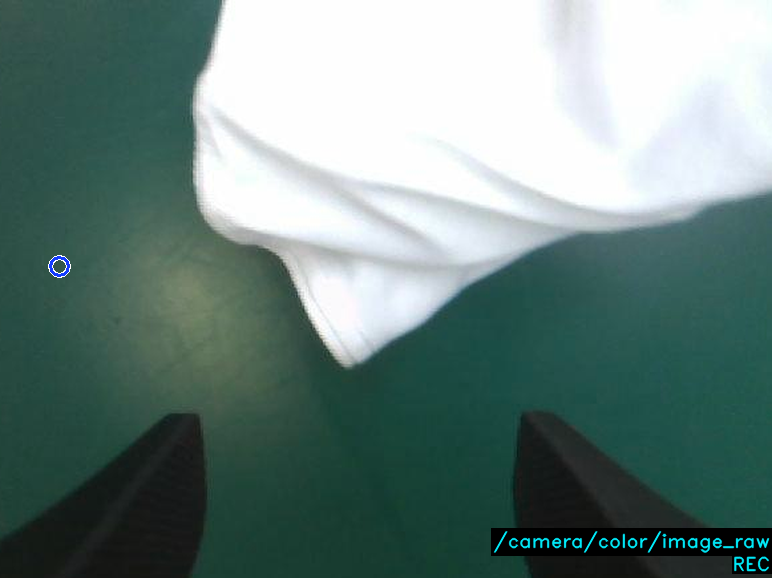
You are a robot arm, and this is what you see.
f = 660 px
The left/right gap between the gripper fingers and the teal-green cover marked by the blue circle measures 8.6 centimetres to the left.
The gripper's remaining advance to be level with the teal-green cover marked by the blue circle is 7.9 centimetres.
